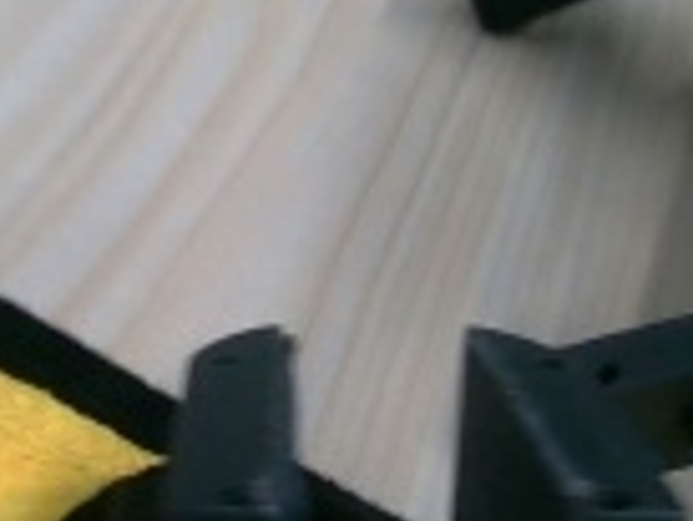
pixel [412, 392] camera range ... 15.6 cm
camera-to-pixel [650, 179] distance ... 20.5 cm
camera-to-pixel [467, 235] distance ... 18.0 cm
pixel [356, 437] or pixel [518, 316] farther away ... pixel [518, 316]
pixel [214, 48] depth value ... 18.8 cm
